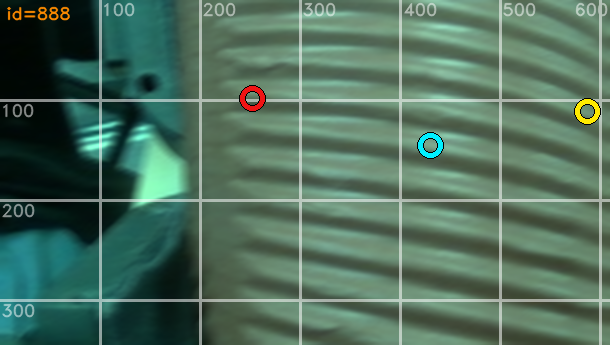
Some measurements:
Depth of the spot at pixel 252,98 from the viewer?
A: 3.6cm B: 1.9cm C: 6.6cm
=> C
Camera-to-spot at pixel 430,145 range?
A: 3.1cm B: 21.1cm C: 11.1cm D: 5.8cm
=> D
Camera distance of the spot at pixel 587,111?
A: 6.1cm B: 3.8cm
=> A
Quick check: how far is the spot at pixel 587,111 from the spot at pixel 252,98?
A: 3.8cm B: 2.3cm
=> A
